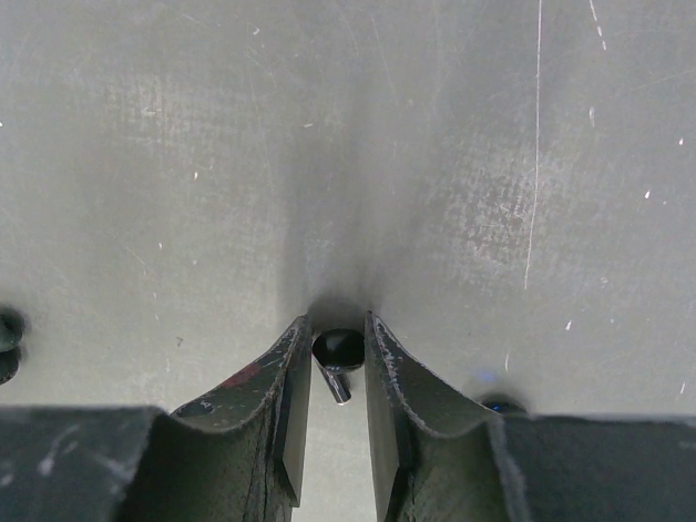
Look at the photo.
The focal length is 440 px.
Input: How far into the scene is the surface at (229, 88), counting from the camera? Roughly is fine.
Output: approximately 0.13 m
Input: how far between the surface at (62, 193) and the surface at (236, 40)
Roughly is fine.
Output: approximately 0.08 m
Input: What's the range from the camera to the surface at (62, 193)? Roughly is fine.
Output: approximately 0.14 m
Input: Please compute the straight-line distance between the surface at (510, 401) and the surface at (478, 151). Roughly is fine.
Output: approximately 0.09 m
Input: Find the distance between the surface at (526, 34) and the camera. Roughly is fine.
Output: approximately 0.12 m
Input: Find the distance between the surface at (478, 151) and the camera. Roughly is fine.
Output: approximately 0.13 m
